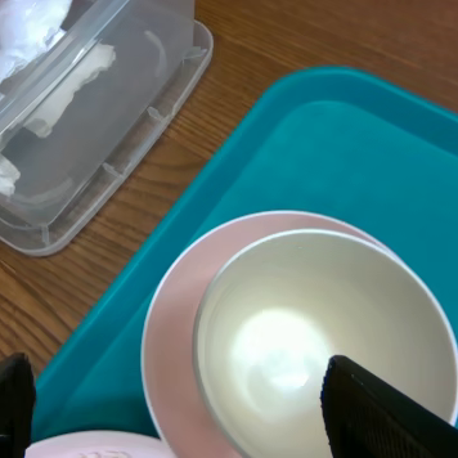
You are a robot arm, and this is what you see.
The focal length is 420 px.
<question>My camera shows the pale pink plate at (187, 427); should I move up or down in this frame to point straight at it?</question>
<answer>down</answer>
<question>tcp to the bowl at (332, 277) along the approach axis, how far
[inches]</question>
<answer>2.5</answer>
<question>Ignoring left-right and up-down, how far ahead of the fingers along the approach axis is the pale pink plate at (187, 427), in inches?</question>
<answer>1.6</answer>
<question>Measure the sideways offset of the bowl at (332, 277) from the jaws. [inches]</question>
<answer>2.3 right</answer>
